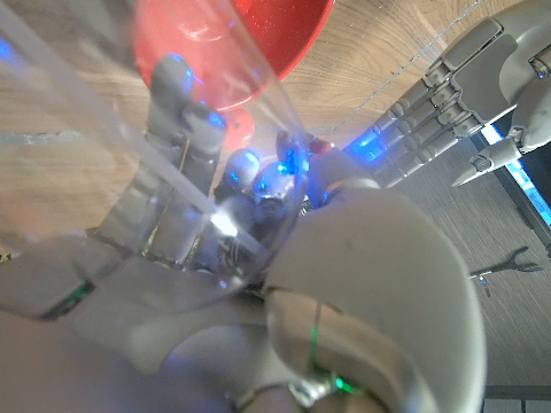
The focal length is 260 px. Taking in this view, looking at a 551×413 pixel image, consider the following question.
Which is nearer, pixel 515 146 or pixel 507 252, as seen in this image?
pixel 515 146

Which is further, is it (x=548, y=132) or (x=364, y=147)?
(x=364, y=147)

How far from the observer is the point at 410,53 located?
0.519 metres

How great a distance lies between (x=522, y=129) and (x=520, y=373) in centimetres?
204.9

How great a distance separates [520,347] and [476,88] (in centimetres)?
197.5

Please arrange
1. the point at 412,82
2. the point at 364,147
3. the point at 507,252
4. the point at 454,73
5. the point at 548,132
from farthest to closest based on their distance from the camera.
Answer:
the point at 507,252, the point at 412,82, the point at 364,147, the point at 454,73, the point at 548,132

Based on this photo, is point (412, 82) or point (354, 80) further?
point (412, 82)

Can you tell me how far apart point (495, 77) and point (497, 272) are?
5.810 feet

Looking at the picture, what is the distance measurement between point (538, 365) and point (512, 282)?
44.7 cm

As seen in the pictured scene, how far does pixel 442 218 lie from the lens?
1797 mm

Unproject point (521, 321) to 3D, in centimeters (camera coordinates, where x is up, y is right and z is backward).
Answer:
(-61.3, 138.9, -163.3)

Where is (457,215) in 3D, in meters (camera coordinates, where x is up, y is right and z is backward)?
(-0.053, 1.114, -1.748)

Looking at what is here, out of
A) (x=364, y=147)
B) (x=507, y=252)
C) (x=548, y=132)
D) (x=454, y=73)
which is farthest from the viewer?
(x=507, y=252)

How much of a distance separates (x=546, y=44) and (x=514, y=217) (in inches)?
65.17

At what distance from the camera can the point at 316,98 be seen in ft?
1.540

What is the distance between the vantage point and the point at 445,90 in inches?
13.64

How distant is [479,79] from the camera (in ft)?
1.078

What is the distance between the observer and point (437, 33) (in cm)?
51.3

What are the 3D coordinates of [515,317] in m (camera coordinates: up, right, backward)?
(-0.594, 1.368, -1.644)

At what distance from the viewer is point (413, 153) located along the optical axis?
15.29 inches

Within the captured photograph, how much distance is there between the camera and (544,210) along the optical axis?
150.1 cm

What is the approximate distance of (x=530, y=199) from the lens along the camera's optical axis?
1.524 metres

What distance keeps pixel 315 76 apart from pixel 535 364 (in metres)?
2.119
